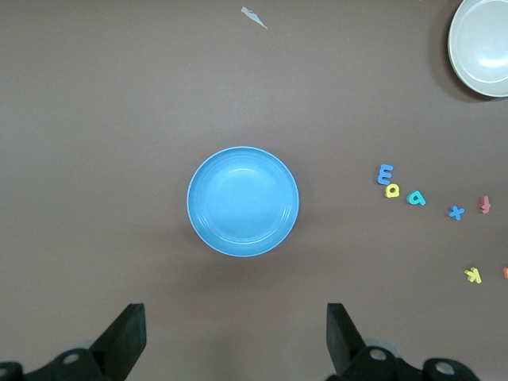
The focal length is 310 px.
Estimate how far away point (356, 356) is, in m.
0.109
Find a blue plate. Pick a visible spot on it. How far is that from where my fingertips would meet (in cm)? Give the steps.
Where the fingertips would meet: pixel (237, 310), depth ≈ 16.4 cm
Blue plate: pixel (242, 194), depth ≈ 55.9 cm
Forward = object depth − fingertip depth = 55.9 − 16.4 = 39.5 cm
Right of the fingertips ≈ -1.5 cm
Down from the fingertips ≈ -6.1 cm
Total distance = √(forward² + right² + down²) = √(39.5² + (-1.5)² + (-6.1)²) = 40.0 cm
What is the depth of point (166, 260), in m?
0.574
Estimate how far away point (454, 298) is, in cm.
61.2
